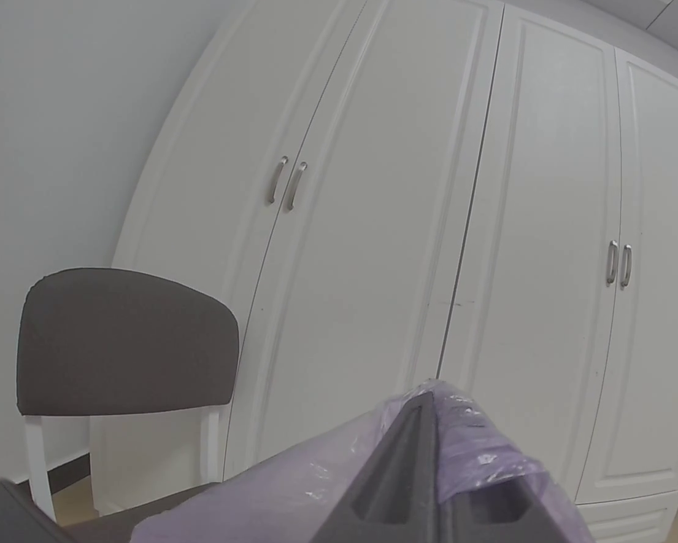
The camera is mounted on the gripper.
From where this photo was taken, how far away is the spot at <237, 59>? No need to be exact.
76 centimetres.
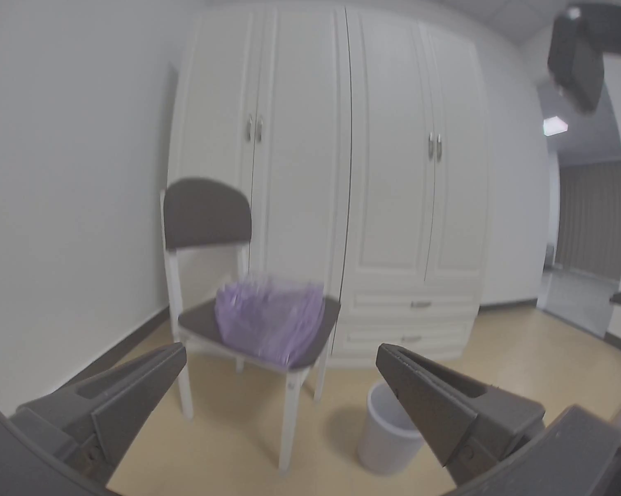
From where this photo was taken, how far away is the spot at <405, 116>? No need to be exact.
82 centimetres.
